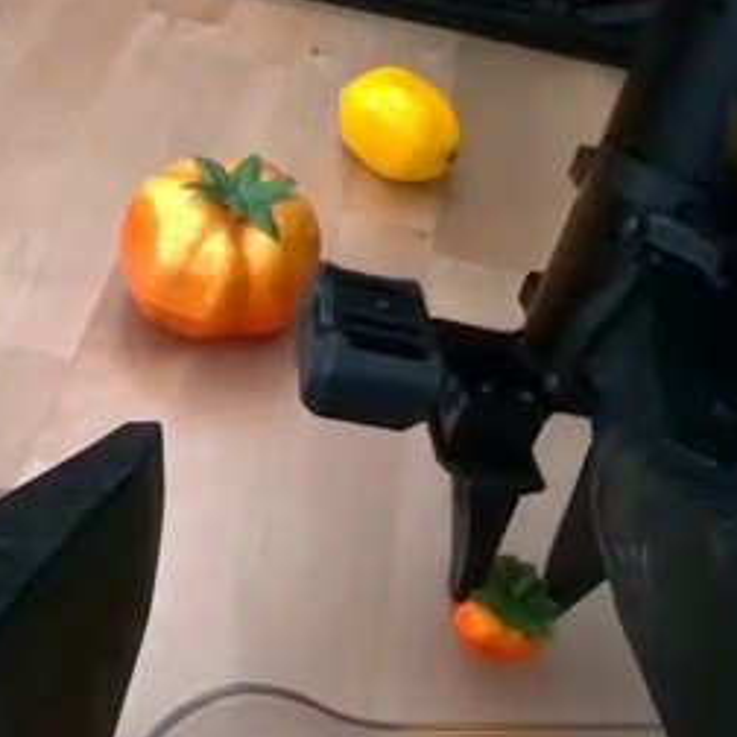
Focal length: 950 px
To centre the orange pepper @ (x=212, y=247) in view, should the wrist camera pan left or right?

left

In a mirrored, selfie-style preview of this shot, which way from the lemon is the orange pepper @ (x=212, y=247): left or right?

right

